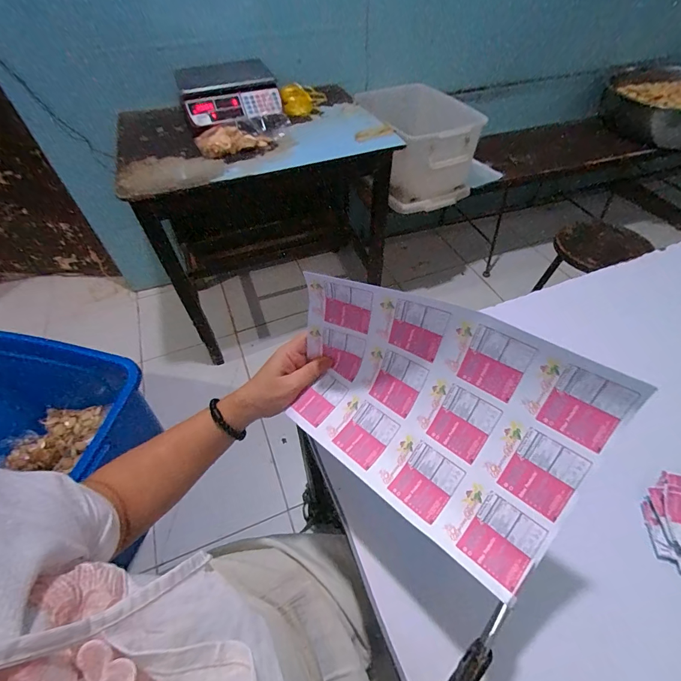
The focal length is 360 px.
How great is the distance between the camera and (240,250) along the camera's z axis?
4.777 feet

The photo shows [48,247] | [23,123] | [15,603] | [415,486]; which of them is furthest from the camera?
[48,247]

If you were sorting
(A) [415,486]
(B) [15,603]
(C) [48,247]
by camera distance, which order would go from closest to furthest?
(B) [15,603]
(A) [415,486]
(C) [48,247]

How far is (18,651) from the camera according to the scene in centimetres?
16.4

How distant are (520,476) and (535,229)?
176.5 cm

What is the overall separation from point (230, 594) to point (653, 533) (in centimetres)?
46.1

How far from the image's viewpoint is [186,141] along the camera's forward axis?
1.089 m

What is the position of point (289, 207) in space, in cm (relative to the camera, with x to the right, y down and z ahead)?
(-17.0, -44.1, 120.9)

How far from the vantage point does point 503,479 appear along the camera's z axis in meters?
0.316

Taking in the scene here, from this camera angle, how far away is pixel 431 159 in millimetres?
1181

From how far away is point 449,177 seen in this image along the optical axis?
1.290 metres

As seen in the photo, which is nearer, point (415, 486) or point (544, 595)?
point (415, 486)

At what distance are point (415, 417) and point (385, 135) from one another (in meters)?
0.942

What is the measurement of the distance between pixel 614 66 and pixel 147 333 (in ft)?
8.452

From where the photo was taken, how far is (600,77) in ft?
5.341

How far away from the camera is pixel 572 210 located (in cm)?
163.5

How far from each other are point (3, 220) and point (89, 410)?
45.71 inches

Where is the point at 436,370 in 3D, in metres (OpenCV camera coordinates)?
(0.093, 0.029, 0.354)

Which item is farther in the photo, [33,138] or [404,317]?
[33,138]

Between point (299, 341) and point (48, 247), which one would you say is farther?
point (48, 247)

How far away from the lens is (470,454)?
334 mm

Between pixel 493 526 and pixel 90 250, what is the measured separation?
1958 mm

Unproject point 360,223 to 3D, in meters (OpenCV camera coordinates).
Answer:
(0.077, -0.447, 1.394)
